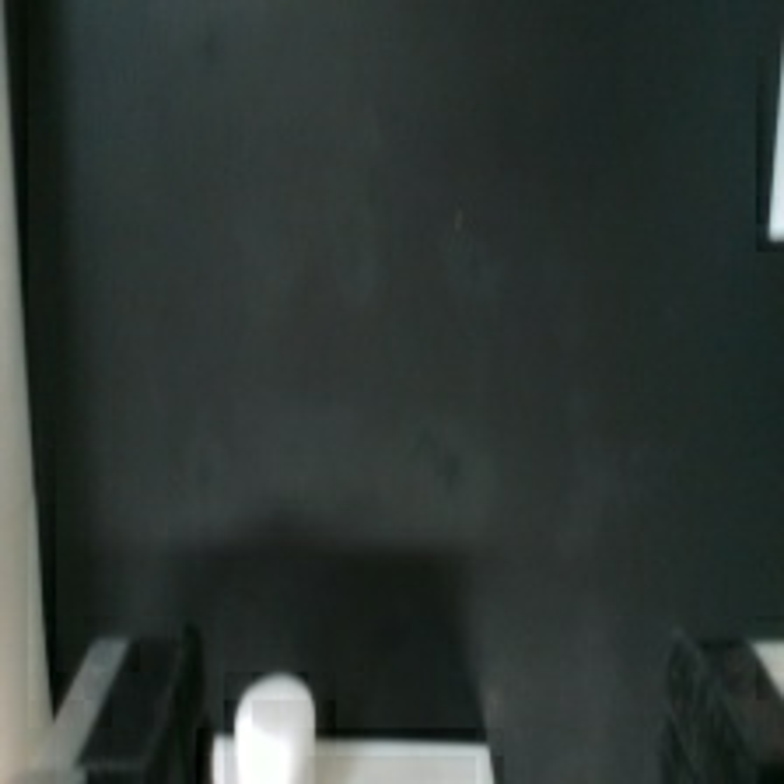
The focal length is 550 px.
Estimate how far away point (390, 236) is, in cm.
14.4
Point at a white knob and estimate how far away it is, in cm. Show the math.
Pixel: (274, 715)
Edge pixels: (236, 729), (313, 729)
Size in the image = 313 - 236 = 77 px
True size ≈ 1.8 cm
Depth = focal length · true size / size in the image = 550 · 1.8 / 77 = 12.9 cm
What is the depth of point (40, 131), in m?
0.141
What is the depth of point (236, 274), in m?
0.145
